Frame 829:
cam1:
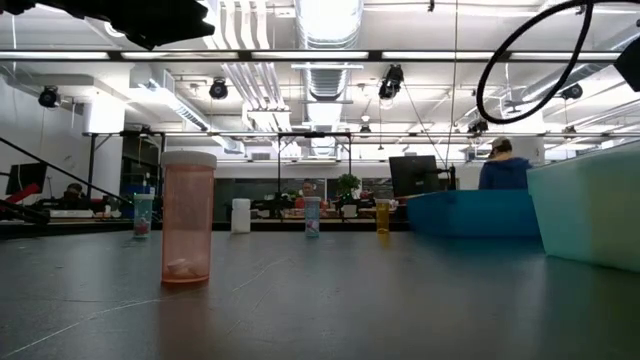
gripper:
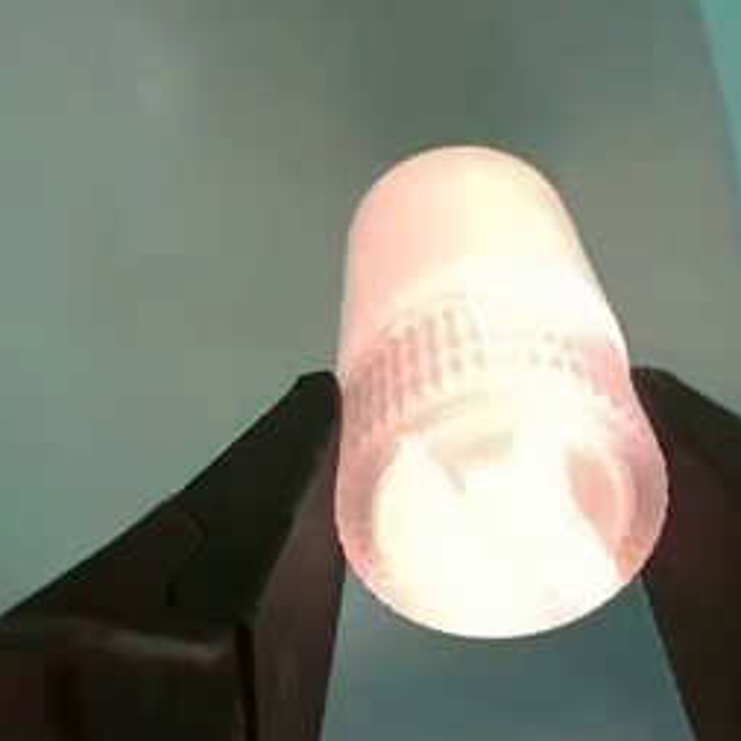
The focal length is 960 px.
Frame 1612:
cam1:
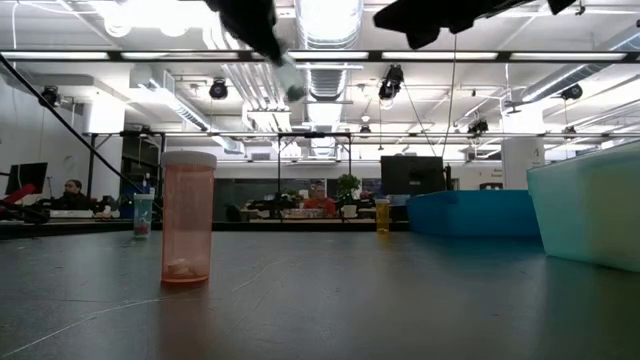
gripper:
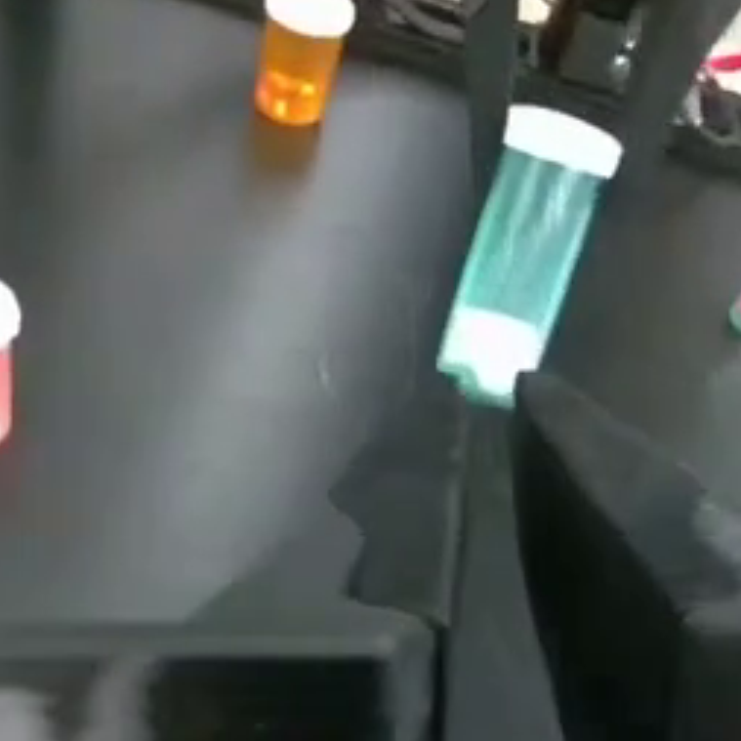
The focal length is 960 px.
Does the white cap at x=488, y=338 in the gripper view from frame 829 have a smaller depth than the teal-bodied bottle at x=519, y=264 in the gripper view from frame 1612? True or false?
true
